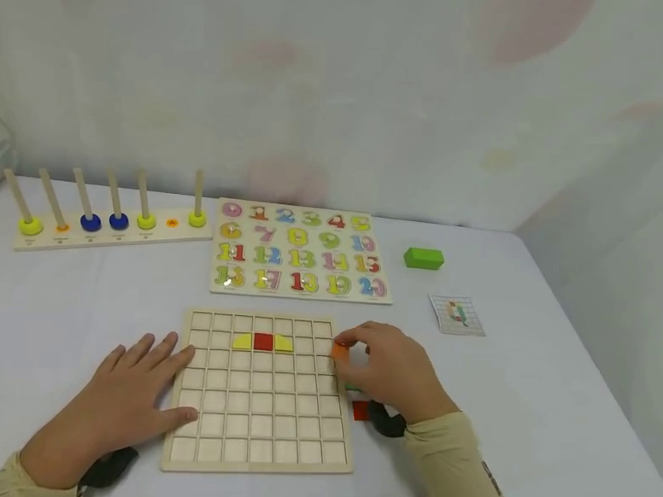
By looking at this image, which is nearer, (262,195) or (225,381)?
(225,381)

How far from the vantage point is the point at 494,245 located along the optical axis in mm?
889

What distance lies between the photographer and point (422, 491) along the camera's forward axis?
1.528 ft

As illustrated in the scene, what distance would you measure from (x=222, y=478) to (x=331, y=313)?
0.925 ft

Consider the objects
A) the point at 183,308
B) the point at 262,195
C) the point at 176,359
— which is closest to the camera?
the point at 176,359

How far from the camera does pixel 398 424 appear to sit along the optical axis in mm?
491

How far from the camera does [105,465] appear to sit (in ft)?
1.307

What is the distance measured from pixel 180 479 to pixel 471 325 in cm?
50.2

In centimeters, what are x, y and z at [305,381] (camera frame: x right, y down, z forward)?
(-3.6, 19.9, 55.0)

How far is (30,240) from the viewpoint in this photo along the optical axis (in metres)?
0.562

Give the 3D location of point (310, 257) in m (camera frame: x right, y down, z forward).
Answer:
(-0.037, 0.017, 0.702)

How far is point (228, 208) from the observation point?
723 mm

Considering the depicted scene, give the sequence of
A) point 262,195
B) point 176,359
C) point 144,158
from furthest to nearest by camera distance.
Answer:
point 262,195
point 144,158
point 176,359

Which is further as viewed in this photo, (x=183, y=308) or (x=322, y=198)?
(x=322, y=198)

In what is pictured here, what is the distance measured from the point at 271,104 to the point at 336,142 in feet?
0.447

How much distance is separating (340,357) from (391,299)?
184 millimetres

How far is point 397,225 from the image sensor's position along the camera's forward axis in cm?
86.7

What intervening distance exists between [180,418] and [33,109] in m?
0.547

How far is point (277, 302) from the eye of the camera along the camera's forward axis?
0.618m

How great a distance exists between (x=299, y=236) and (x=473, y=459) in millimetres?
440

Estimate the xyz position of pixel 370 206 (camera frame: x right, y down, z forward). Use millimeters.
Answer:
(77, -94, 827)

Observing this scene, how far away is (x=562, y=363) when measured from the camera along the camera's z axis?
2.326 feet

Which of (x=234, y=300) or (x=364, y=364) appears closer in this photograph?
(x=364, y=364)
